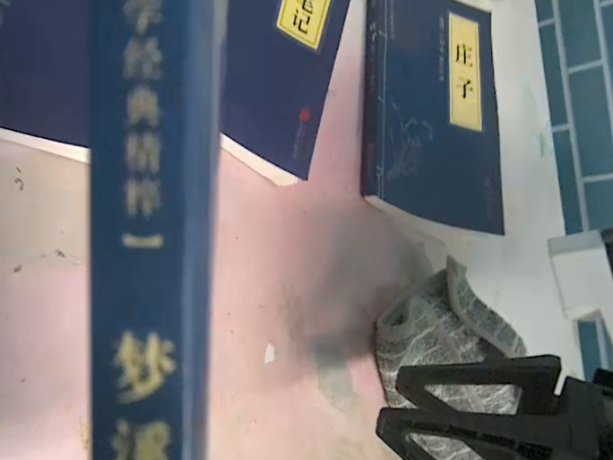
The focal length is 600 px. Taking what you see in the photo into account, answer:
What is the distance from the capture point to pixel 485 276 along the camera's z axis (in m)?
0.599

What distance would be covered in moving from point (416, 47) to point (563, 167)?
0.406 metres

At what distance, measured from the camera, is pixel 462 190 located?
1.648 feet

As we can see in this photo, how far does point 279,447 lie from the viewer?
1.156 feet

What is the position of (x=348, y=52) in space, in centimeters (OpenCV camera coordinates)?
(2.5, -11.8, 44.5)

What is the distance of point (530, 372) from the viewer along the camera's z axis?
0.346 meters

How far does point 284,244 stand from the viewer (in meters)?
0.370

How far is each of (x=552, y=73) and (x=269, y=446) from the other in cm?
64.7

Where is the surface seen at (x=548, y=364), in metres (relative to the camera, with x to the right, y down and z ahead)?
(0.112, 0.061, 0.347)

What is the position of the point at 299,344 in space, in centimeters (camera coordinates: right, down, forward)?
(-0.8, 6.4, 37.5)

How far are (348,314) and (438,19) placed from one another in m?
0.244

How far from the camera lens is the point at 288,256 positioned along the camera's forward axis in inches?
14.63

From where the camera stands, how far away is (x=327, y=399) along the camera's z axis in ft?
1.289

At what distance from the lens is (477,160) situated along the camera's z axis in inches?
20.36

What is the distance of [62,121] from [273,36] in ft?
0.510

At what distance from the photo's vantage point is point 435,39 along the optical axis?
0.514 m
